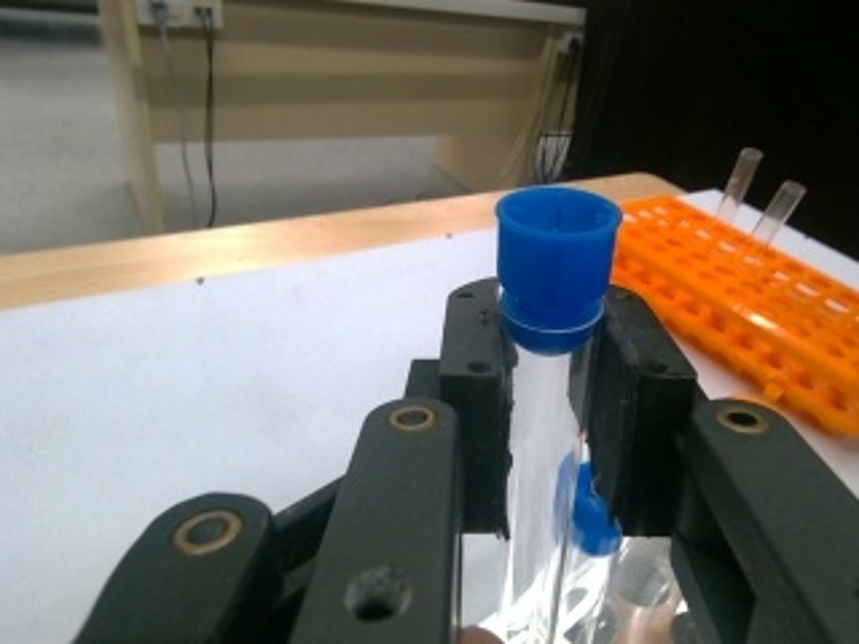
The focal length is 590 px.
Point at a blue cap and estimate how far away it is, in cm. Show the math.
Position in the image: (540, 304)
Edge pixels: (559, 189), (559, 352)
Size in pixels = 352 - 189 = 163 px
Real size: about 2.7 cm
Distance = focal length * real size / size in pixels = 590 * 2.7 / 163 = 9.8 cm
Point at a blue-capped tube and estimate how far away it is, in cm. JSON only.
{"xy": [557, 245], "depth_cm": 8.3}
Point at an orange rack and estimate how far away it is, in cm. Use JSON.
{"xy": [833, 355], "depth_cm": 35.1}
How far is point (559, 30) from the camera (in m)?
1.817
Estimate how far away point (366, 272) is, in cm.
42.9
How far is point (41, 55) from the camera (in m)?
2.892
